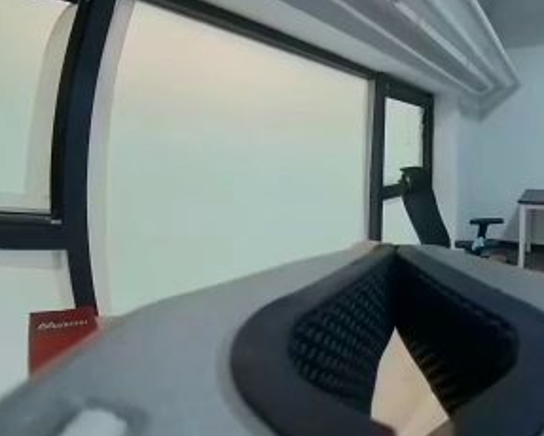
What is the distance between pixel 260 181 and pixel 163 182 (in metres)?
0.453

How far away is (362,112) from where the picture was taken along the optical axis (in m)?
1.795

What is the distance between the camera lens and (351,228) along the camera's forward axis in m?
1.935

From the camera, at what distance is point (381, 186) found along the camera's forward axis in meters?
1.926

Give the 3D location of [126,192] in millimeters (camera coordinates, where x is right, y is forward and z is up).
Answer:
(-550, 1140, 68)

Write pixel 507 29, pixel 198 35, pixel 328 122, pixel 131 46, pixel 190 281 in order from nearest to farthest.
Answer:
pixel 131 46 < pixel 198 35 < pixel 190 281 < pixel 328 122 < pixel 507 29

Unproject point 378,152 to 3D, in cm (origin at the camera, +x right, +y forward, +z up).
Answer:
(70.6, 184.3, 42.3)

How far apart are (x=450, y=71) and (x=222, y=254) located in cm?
219.8

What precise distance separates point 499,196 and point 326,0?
2863 millimetres

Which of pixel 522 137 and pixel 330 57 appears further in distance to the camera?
pixel 522 137

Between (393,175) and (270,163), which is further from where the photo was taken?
(393,175)

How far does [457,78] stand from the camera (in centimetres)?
196.5

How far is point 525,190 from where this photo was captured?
7.515 feet

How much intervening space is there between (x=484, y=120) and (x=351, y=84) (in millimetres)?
2083

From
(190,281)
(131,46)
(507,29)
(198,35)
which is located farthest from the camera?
(507,29)

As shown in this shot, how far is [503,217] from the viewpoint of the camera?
2545 millimetres

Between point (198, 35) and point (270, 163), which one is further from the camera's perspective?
point (270, 163)

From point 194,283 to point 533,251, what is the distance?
10.576 feet

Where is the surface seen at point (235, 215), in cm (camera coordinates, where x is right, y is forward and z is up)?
(-16.5, 142.7, 1.1)

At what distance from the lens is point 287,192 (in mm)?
1567

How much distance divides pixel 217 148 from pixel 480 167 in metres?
2.908

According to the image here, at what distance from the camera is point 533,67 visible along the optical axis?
1901 millimetres

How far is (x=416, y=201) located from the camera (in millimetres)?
1651
